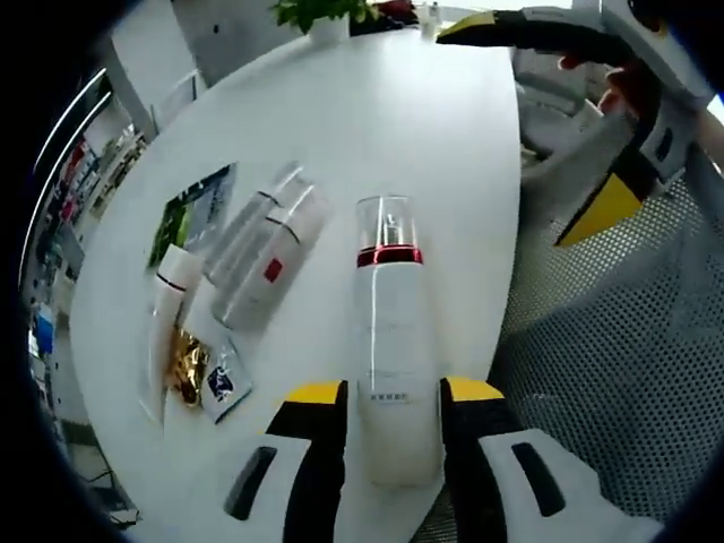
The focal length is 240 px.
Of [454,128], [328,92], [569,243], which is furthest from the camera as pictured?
[328,92]

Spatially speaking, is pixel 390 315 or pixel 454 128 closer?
pixel 390 315

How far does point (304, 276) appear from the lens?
169 millimetres

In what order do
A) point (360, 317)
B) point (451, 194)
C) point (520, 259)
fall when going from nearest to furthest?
1. point (360, 317)
2. point (520, 259)
3. point (451, 194)

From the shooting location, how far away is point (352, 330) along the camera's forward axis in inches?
5.99

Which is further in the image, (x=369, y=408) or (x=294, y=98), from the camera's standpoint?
(x=294, y=98)

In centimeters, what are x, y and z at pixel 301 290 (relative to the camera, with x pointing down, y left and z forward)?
(0.9, 6.1, 16.6)

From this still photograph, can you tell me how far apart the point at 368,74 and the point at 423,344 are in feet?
1.484

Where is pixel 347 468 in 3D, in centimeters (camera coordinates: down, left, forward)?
(12.4, 2.4, 11.7)

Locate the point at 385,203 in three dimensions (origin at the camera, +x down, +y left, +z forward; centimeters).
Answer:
(-4.6, 0.0, 14.3)

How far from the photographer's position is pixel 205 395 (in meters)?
0.136

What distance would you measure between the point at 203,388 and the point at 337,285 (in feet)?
0.482

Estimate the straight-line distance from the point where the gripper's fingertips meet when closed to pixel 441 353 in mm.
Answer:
42

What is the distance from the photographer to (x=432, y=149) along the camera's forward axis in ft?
0.691

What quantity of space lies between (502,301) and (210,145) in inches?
18.54

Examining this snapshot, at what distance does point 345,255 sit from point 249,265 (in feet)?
0.232

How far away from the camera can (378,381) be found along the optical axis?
0.333 ft

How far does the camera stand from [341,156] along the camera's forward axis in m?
0.217

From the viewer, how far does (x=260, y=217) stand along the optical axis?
0.162 meters

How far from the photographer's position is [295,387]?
140mm

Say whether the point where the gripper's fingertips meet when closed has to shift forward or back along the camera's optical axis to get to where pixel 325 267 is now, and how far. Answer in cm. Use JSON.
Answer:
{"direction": "forward", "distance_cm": 4.7}

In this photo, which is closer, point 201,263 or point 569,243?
point 569,243

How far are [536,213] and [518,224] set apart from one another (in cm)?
2.1

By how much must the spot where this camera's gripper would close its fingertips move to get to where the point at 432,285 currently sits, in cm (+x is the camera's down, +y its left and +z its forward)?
(-4.5, -3.4, 3.4)

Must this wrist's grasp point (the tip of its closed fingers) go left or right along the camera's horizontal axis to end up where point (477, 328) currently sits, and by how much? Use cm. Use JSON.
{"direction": "right", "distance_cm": 6.3}

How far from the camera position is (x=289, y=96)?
1.013 feet

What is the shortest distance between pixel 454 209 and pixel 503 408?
15.0 centimetres
